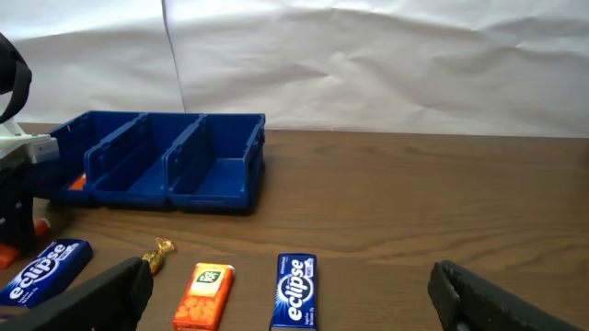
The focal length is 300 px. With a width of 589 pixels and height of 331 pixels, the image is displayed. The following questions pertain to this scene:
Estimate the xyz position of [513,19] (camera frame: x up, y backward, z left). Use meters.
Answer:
(0.248, -0.499, -0.369)

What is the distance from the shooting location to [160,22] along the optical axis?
0.537 meters

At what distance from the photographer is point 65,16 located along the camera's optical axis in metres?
0.553

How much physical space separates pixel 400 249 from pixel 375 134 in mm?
317

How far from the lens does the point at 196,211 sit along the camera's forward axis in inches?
15.58

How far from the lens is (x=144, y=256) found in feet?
1.057

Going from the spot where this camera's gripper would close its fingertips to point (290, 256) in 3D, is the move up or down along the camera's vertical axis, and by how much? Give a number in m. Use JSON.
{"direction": "down", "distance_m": 0.056}

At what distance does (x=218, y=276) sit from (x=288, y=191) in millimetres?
178

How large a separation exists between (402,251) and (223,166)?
0.300 m

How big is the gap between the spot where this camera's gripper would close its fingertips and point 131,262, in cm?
4.9

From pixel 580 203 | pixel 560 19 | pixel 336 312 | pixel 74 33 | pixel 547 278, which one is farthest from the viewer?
pixel 74 33

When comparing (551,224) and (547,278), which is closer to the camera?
(547,278)

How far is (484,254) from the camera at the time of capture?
328 millimetres

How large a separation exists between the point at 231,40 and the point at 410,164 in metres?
0.384

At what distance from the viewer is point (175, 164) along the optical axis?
1.228 feet

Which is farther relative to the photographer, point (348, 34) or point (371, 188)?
point (348, 34)

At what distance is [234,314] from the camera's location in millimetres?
268

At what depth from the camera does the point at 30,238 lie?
326mm

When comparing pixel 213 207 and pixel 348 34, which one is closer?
pixel 213 207

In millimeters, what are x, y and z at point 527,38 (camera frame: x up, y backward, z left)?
(223, -511, -401)

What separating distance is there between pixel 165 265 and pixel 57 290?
9.4cm

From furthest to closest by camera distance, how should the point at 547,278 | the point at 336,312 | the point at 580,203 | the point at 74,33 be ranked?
the point at 74,33 → the point at 580,203 → the point at 547,278 → the point at 336,312

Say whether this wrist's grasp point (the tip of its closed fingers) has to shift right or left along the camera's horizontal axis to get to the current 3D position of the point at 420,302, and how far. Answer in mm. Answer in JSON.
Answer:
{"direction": "right", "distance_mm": 117}

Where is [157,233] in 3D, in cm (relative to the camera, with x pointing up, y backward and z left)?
(-7.8, -36.0, 16.2)

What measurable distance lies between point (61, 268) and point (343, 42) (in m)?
0.512

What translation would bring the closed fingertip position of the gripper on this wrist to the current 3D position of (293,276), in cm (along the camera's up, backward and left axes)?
(-6.9, -17.7, 0.0)

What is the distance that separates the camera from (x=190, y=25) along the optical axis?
536 mm
